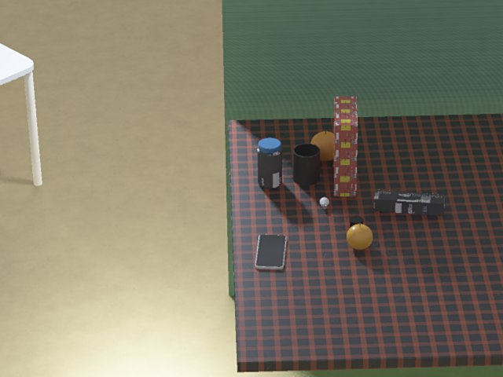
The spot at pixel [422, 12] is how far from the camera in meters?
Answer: 4.97
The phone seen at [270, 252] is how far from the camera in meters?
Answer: 4.48
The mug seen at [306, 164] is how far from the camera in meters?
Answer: 4.73
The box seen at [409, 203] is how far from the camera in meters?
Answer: 4.62
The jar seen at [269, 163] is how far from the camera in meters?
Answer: 4.70
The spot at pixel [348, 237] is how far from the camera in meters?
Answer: 4.48
